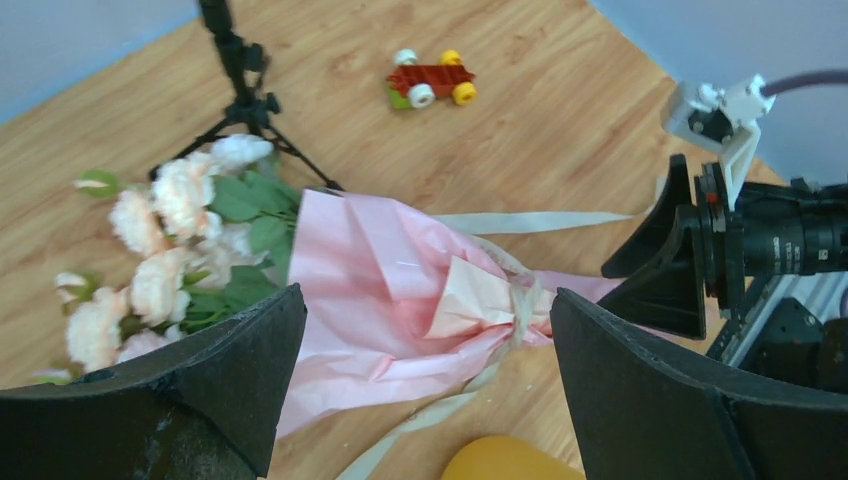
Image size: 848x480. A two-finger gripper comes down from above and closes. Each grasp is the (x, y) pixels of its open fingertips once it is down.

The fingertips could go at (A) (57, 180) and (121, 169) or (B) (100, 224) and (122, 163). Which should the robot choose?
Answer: B

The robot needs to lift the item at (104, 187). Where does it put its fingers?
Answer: [[106, 213], [116, 172]]

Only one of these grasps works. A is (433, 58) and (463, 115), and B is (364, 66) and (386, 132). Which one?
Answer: A

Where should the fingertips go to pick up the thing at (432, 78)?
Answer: [[424, 62], [438, 115]]

